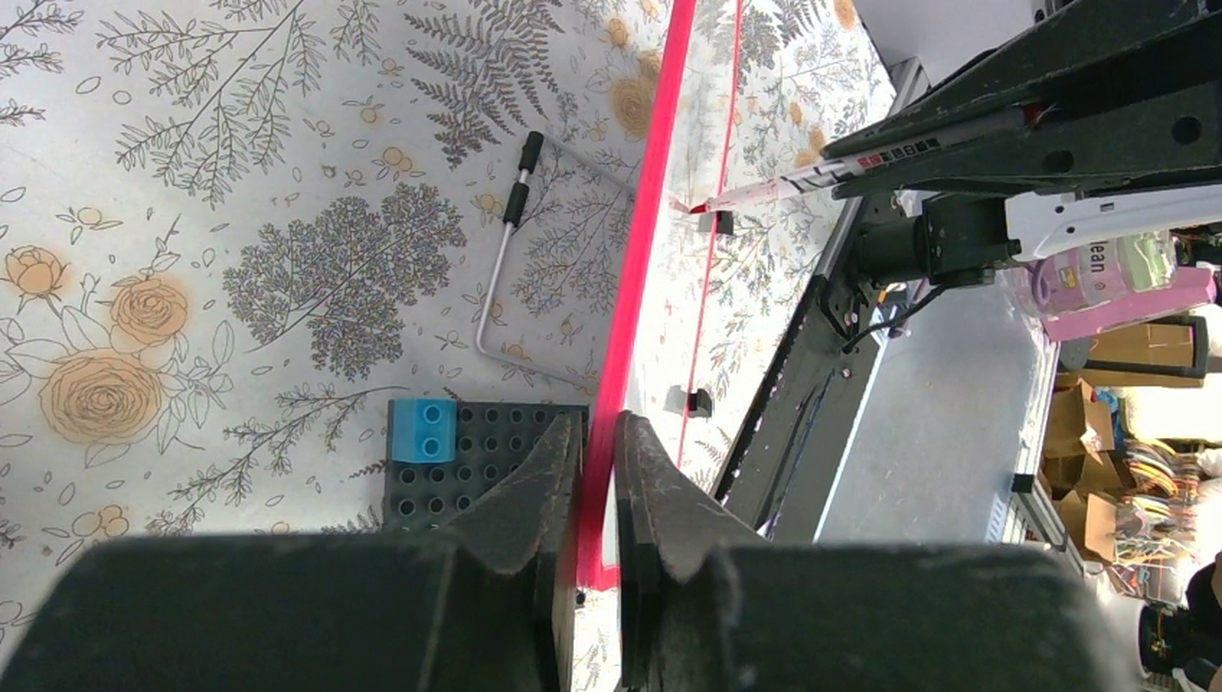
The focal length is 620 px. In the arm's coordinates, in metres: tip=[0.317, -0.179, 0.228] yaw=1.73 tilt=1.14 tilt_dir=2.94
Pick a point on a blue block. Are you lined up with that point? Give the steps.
Blue block: at (421, 426)
Spot straight below the gripper: (351, 436)
Gap right in the image ≈ 0.026 m
Gap up in the image ≈ 0.005 m
Image right, in the arm's axes = (cos(yaw), sin(yaw)) = (cos(1.73), sin(1.73)) = (-0.159, 0.987)
Image up, in the arm's axes = (-sin(yaw), cos(yaw)) = (-0.987, -0.159)
Move = gap right × image right + gap up × image up = 0.026 × (-0.159, 0.987) + 0.005 × (-0.987, -0.159) = (-0.009, 0.025) m
Target = tip + move = (0.317, -0.179) + (-0.009, 0.025) = (0.308, -0.154) m
Distance to move = √((-0.009)² + 0.025²) = 0.027 m
Lined up (within 0.02 m)? 0.027 ≥ 0.02, so no
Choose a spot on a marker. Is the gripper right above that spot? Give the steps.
Marker: at (820, 176)
Spot straight below the gripper: (351, 436)
Gap right in the image ≈ 0.112 m
Gap up in the image ≈ 0.100 m
Image right, in the arm's axes = (cos(yaw), sin(yaw)) = (cos(1.73), sin(1.73)) = (-0.159, 0.987)
Image up, in the arm's axes = (-sin(yaw), cos(yaw)) = (-0.987, -0.159)
Move = gap right × image right + gap up × image up = 0.112 × (-0.159, 0.987) + 0.100 × (-0.987, -0.159) = (-0.117, 0.095) m
Target = tip + move = (0.317, -0.179) + (-0.117, 0.095) = (0.200, -0.084) m
Distance to move = √((-0.117)² + 0.095²) = 0.151 m
Lined up (within 0.02 m)? 0.151 ≥ 0.02, so no
